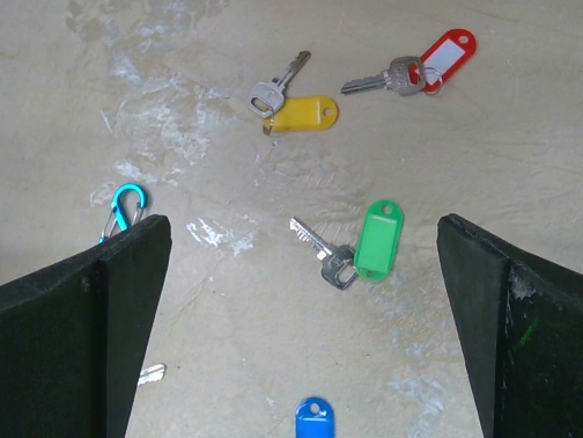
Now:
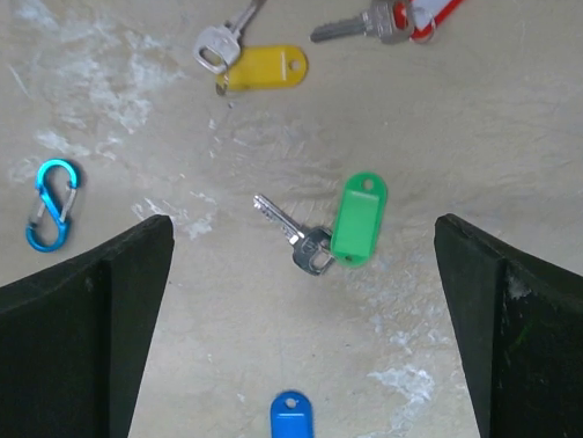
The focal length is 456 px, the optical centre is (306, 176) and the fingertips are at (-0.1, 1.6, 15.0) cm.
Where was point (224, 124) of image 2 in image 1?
[268, 158]
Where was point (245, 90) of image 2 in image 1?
[287, 131]
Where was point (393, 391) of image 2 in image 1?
[409, 400]
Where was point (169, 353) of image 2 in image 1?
[208, 357]
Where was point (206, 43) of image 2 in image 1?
[257, 94]
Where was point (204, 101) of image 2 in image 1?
[252, 140]
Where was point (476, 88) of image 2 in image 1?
[478, 132]
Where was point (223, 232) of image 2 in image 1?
[263, 249]
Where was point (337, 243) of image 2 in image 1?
[359, 260]
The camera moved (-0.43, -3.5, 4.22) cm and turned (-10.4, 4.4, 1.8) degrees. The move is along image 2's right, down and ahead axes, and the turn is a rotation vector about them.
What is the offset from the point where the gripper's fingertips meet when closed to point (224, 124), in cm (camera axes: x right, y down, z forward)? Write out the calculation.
Match in image 1: (268, 158)
Lens distortion: small
Corrected for the turn = (268, 158) rotated by (10.4, -4.4, -1.8) degrees = (229, 75)
Parallax in y = 75 - 124 = -49 px
Pixels from centre = 75 - 176 = -101 px
Depth = (focal length * move down - pixels from centre * move ahead) / parallax = (456 * (-3.5) - (-101) * 4.22) / (-49) = (-1596 - (-426.22)) / (-49) = -1169.78 / (-49) = 23.9 cm
Right of the camera = (x - centre x) * depth / focal length = (224 - 306) * 23.9 / 456 = -4.3 cm
Down from the camera = (y - centre y) * depth / focal length = (124 - 176) * 23.9 / 456 = -2.7 cm
Offset = (right, down, depth) - fingertips = (-4.3, -2.7, 23.9) - (-0.1, 1.6, 15.0) = (-4.2, -4.3, 8.9) cm
Is that point where the fingertips would close? no
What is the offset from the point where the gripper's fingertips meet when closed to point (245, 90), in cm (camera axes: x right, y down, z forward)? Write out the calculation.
Match in image 1: (287, 131)
Lens distortion: small
Corrected for the turn = (287, 131) rotated by (10.4, -4.4, -1.8) degrees = (248, 46)
Parallax in y = 46 - 90 = -44 px
Pixels from centre = 46 - 176 = -130 px
Depth = (focal length * move down - pixels from centre * move ahead) / parallax = (456 * (-3.5) - (-130) * 4.22) / (-44) = (-1596 - (-548.6)) / (-44) = -1047.4 / (-44) = 23.8 cm
Right of the camera = (x - centre x) * depth / focal length = (245 - 306) * 23.8 / 456 = -3.2 cm
Down from the camera = (y - centre y) * depth / focal length = (90 - 176) * 23.8 / 456 = -4.5 cm
Offset = (right, down, depth) - fingertips = (-3.2, -4.5, 23.8) - (-0.1, 1.6, 15.0) = (-3.1, -6.1, 8.8) cm
Is that point where the fingertips would close? no
